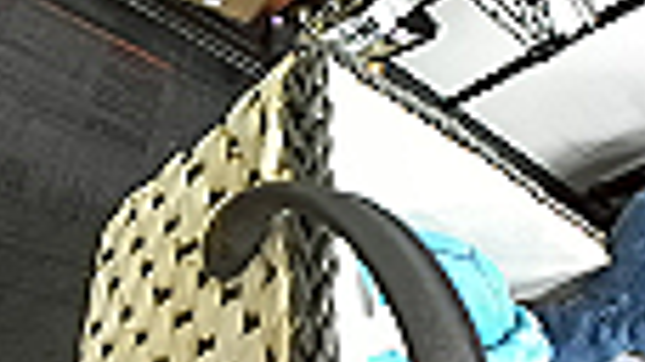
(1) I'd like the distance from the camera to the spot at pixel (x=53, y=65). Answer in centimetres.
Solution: ~92.6 centimetres
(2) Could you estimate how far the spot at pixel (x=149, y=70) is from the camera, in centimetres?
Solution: ~105.9 centimetres
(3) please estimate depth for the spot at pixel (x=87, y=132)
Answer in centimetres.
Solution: ~92.3 centimetres
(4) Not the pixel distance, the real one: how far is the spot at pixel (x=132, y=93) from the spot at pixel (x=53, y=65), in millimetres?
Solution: ~145 millimetres
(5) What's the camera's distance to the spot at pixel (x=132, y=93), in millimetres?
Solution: ~1013 millimetres
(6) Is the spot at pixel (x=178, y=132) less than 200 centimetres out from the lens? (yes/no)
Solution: yes
